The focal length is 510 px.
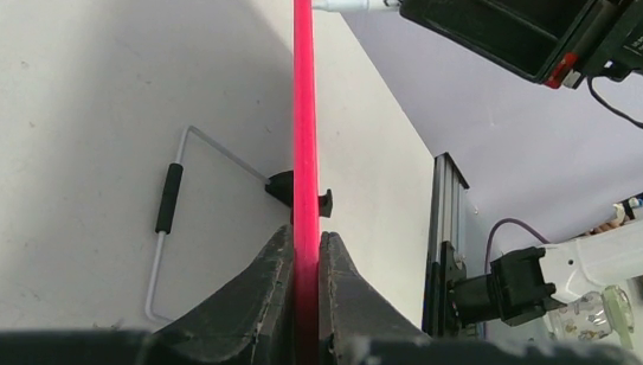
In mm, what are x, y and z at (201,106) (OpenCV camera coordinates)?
(-99, -64, 428)

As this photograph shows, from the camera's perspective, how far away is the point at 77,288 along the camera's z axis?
289mm

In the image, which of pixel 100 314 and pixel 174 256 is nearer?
pixel 100 314

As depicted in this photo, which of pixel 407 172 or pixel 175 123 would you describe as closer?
pixel 175 123

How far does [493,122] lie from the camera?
0.878 meters

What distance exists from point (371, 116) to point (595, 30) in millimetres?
472

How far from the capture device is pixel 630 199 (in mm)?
935

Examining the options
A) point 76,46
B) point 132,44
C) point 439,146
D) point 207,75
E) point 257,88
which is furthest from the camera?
point 439,146

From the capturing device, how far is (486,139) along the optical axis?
2.959 ft

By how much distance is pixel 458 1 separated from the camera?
251mm

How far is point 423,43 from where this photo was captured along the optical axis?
801mm

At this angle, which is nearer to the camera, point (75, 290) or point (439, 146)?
point (75, 290)

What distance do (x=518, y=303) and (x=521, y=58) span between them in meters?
0.446

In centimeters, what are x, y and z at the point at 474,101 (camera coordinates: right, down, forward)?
(25.7, -13.6, 85.6)

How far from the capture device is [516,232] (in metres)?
1.028

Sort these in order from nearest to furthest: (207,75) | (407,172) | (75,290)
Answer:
(75,290), (207,75), (407,172)

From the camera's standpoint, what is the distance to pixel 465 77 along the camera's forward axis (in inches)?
32.66

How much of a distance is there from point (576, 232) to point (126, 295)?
946 millimetres

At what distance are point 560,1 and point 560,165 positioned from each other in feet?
2.427

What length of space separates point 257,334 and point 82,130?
0.964ft

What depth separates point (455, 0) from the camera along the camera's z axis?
0.252 meters

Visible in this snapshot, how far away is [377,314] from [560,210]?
1.008 metres

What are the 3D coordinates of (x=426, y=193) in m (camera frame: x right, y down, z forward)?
(0.165, 0.017, 0.797)
